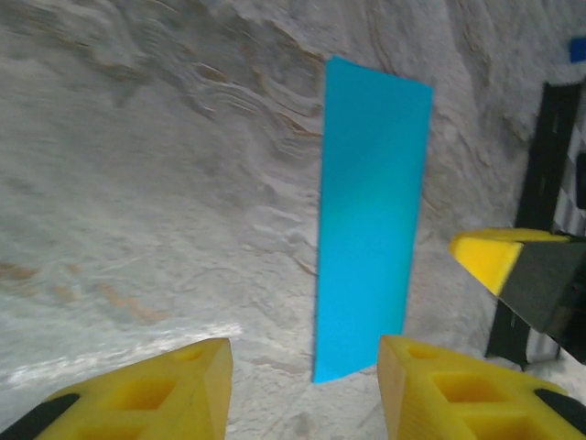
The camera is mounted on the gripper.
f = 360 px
Order the surface at x=470, y=49 and the surface at x=111, y=32 by distance to the camera: which is closest? Answer: The surface at x=111, y=32.
Judging from the image, how far is the surface at x=385, y=398 from the surface at x=470, y=49? A rough figure will do. Answer: 13 inches.
is the camera less than 8 inches away from the surface at x=385, y=398 Answer: Yes.
Depth reading at the surface at x=113, y=62? A rough figure will do. Answer: 5 inches.
Estimate the camera's range to the surface at x=145, y=343. A rough figure will do. Answer: 6 inches.
From the camera, how far is the surface at x=339, y=324? A rough figure will do. Answer: 9 inches.
